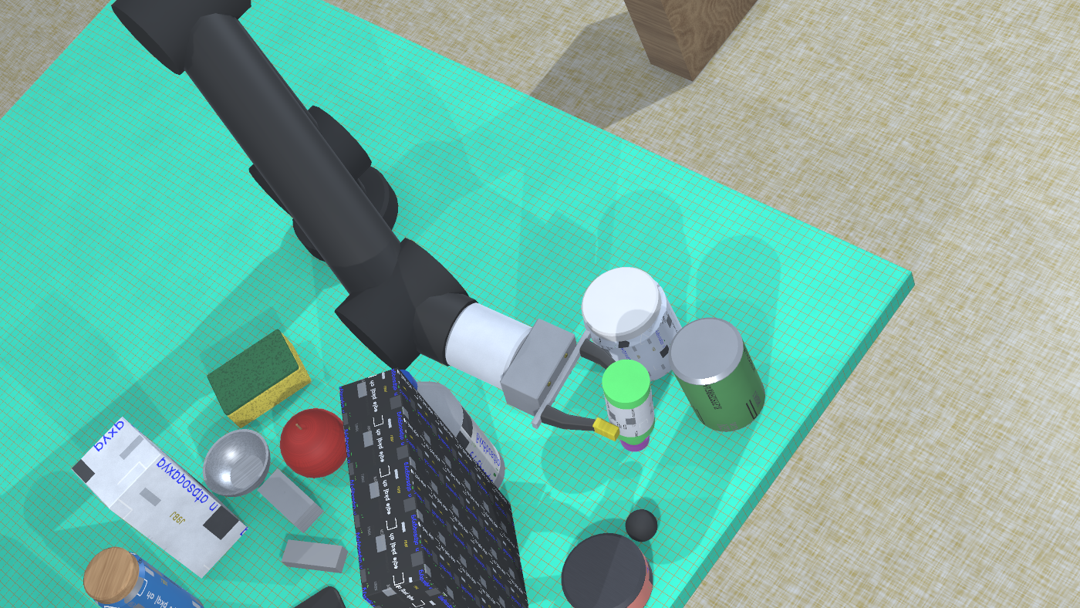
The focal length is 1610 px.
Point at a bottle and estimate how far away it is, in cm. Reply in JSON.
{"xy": [629, 403], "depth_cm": 149.5}
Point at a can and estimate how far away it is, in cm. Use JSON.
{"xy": [717, 374], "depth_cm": 153.2}
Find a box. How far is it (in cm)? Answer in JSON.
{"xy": [423, 506], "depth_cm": 136.0}
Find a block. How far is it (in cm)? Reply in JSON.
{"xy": [315, 556], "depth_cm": 168.6}
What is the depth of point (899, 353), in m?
2.559
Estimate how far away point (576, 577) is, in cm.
155.5
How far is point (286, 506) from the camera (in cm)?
171.9
